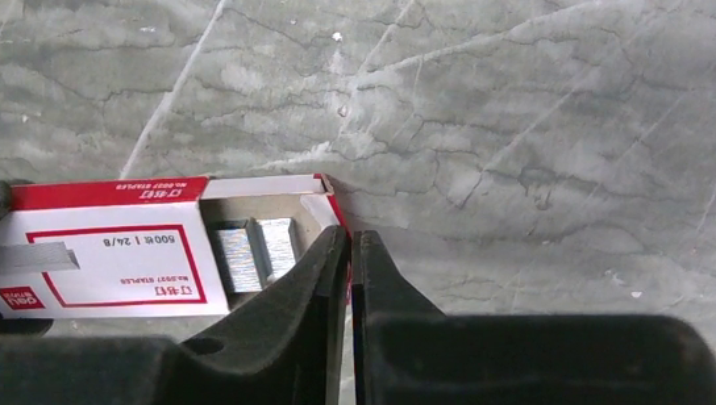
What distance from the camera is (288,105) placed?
0.139 metres

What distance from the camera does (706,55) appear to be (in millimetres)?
123

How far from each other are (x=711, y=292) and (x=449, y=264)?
0.238ft

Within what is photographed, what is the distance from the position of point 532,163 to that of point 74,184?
0.399 feet

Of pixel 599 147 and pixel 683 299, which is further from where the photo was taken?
pixel 683 299

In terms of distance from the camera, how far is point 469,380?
0.033 m

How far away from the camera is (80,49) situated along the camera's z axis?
5.41 inches

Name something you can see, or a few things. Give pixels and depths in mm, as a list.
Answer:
- tray [265,186]: 148 mm
- staples [252,254]: 151 mm

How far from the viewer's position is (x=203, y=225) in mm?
146

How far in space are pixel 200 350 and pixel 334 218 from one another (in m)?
0.078

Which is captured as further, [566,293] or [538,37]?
[566,293]

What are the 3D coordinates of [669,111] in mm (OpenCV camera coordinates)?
(73, -21, 130)

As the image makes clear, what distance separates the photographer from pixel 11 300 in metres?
0.164

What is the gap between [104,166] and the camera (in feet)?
0.505

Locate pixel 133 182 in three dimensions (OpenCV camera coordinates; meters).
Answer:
(-0.060, -0.006, 0.154)

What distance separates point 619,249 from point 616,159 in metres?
0.027

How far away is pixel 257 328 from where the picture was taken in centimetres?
8.3

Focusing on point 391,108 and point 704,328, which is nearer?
point 391,108
